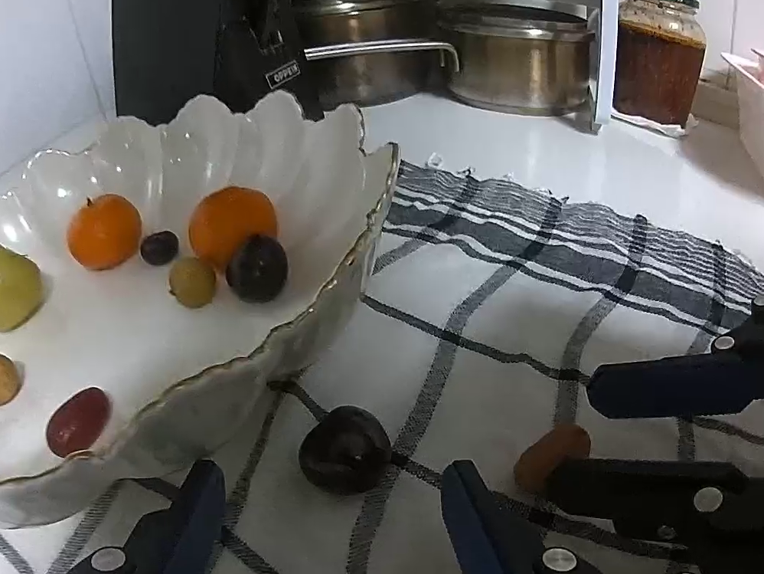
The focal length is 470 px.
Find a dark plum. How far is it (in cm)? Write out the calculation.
Location: (344, 451)
Edge pixels: (320, 489), (374, 416)
Size in pixels = √((374 - 320)² + (489 - 416)²) = 91 px
Actual size ≈ 2.9 cm
Distance = focal length × actual size / size in pixels = 470 × 2.9 / 91 = 15.0 cm
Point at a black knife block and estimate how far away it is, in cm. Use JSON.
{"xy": [214, 4], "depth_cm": 22.6}
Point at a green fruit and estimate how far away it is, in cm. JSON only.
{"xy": [4, 286], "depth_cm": 20.8}
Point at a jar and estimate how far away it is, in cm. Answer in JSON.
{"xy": [661, 50], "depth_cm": 28.8}
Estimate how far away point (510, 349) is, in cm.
18.3
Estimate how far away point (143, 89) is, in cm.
29.7
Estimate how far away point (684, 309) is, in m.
0.183
